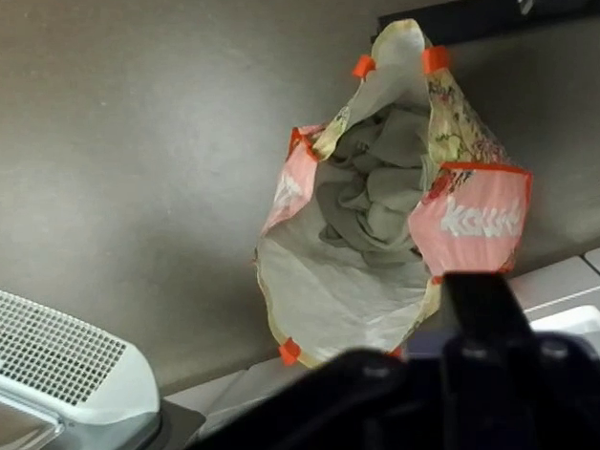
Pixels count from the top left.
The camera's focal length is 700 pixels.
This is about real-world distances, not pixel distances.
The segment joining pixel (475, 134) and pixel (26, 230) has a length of 96 cm.
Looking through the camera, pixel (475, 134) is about 111 cm away.
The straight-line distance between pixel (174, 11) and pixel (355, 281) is 62 cm.
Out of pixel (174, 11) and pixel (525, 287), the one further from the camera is pixel (174, 11).
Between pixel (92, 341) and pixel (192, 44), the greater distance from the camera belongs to pixel (192, 44).
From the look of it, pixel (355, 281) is 128 cm from the camera.
